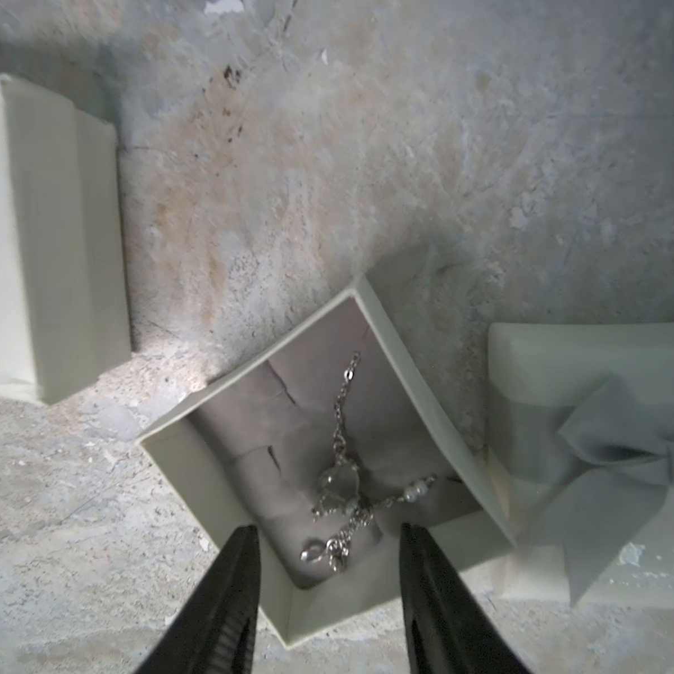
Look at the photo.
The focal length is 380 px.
- How far ahead along the tool axis is the box seen at <3, 256> from the TCP? Use centimeters.
- 3 cm
- State the lateral offset of the box seen at <3, 256> with respect to the gripper tips. Use centimeters.
- left: 8 cm
- How far should the fingers shift up or down, in the wrist frame, to be in line with the box seen at <3, 256>? Use centimeters.
- up: 6 cm
